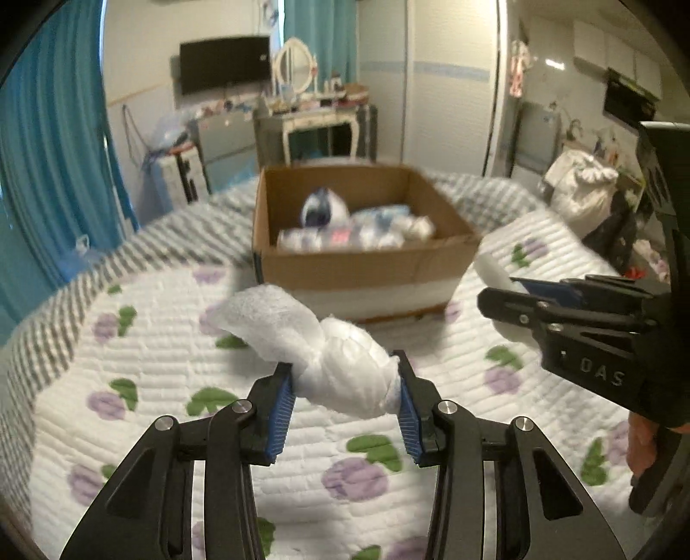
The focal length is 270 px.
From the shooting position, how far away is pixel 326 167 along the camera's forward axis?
1.077 feet

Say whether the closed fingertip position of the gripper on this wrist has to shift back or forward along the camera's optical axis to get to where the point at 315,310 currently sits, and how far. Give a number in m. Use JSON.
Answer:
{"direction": "forward", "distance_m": 0.113}

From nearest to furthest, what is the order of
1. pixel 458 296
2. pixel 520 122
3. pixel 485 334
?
pixel 485 334 → pixel 458 296 → pixel 520 122

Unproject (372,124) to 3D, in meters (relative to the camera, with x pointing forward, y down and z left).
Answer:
(2.103, -1.520, -0.283)

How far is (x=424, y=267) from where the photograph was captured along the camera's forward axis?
0.237m

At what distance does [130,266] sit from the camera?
30.2 centimetres

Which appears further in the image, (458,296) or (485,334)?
(458,296)

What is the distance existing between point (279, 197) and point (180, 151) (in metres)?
1.385

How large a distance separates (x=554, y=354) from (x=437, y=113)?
2405 mm

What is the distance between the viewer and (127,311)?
25.0cm

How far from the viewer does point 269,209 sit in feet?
1.135

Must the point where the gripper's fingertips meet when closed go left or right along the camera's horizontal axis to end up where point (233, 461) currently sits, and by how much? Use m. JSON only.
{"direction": "left", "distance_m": 0.027}

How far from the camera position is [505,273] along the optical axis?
150 mm

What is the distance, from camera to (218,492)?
4.3 cm

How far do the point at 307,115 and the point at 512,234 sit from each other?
182.5 cm

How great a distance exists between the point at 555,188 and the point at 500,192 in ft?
3.975

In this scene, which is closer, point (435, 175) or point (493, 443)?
point (493, 443)

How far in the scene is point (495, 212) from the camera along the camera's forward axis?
38.4cm

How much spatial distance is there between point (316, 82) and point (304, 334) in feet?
8.419

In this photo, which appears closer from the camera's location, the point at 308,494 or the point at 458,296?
the point at 308,494

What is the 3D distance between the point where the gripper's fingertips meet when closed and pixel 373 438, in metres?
0.115

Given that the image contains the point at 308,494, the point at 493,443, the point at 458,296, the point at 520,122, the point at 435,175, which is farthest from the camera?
the point at 520,122

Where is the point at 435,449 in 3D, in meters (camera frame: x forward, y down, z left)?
(0.062, 0.045, -0.026)

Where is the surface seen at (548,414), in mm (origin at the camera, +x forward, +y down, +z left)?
(188, 127, -210)

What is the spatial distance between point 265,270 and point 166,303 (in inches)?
6.55

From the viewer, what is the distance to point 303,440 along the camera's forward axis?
19.4 cm

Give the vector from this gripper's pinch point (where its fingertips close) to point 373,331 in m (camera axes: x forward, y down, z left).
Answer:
(0.157, 0.010, -0.035)
